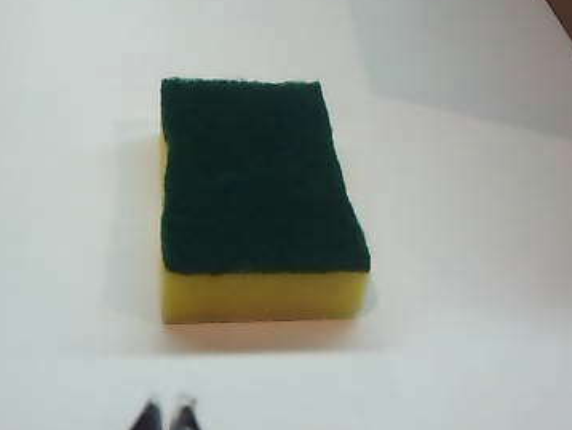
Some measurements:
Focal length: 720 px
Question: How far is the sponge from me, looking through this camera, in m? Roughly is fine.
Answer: 0.24

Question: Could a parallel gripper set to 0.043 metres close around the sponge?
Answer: Nope

